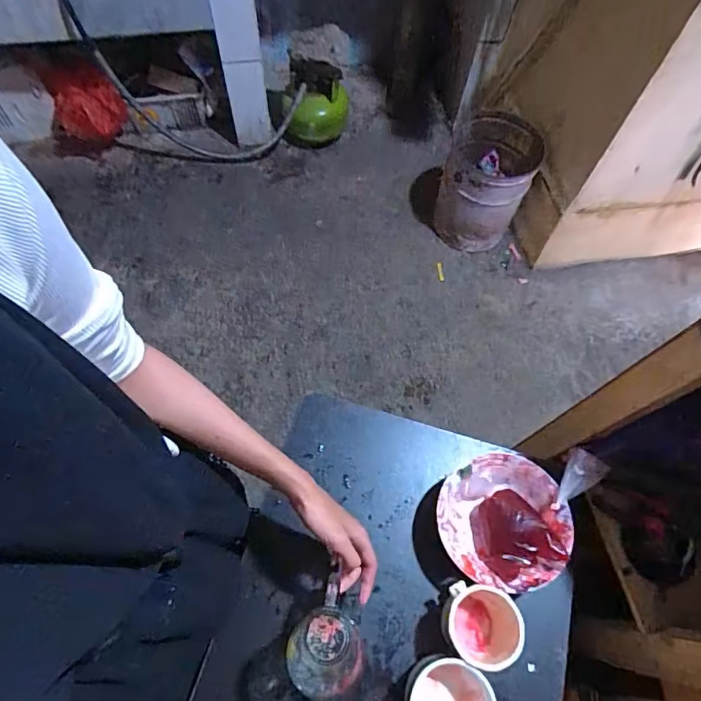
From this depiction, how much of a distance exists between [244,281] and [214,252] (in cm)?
15.3

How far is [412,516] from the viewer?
0.627 m

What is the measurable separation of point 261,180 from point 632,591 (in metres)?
1.579

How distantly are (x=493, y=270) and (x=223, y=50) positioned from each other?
1.122 m

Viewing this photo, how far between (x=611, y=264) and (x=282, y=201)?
44.81 inches

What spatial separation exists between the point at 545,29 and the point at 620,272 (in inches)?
31.85

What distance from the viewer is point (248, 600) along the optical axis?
576 mm

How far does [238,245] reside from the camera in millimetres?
1658

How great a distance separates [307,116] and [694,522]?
5.156 ft

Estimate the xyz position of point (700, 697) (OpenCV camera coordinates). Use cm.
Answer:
(38.3, 38.1, 53.4)

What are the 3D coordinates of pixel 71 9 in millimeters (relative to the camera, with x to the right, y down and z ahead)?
(-747, -912, 1301)

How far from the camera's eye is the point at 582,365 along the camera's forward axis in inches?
57.90

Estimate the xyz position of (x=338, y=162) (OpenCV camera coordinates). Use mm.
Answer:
(-44, -660, 1710)

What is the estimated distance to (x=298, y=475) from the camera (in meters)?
0.495

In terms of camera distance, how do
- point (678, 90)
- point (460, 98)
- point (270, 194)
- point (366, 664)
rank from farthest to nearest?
point (460, 98), point (270, 194), point (678, 90), point (366, 664)

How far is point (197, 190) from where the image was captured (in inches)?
67.37

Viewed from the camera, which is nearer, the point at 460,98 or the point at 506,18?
the point at 506,18

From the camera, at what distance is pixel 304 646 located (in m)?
0.551

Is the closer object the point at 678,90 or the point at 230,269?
the point at 678,90

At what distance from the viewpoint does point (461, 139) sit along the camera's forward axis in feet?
5.429

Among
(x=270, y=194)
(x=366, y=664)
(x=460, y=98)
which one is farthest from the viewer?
(x=460, y=98)

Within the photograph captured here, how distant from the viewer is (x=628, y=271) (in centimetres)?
160.4

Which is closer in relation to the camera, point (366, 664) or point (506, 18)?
point (366, 664)
